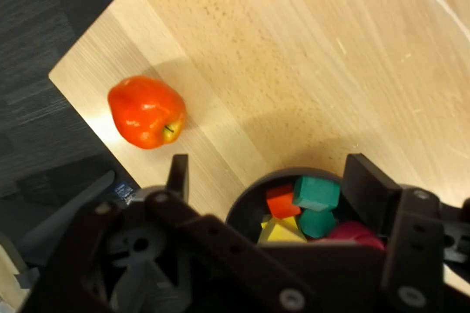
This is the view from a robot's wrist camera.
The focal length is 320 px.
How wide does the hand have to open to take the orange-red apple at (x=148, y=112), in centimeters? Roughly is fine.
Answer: 8
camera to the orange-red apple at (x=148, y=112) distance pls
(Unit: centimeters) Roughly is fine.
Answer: 33
